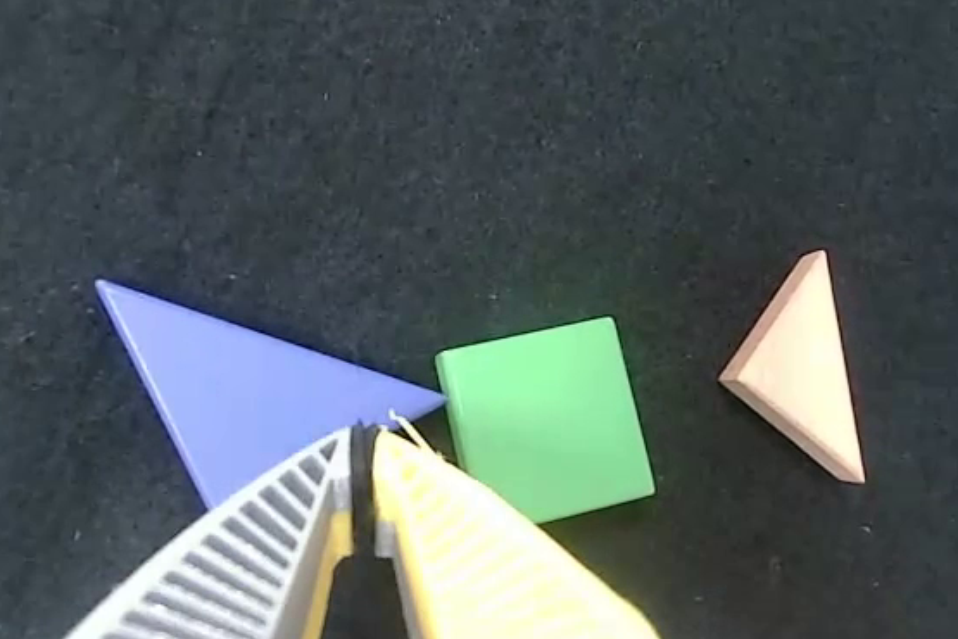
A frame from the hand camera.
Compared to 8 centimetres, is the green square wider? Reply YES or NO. NO.
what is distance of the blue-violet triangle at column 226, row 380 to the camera The estimated depth of the blue-violet triangle at column 226, row 380 from the camera is 14.0 centimetres.
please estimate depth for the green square Relative to the camera, the green square sits at a depth of 14.7 centimetres.
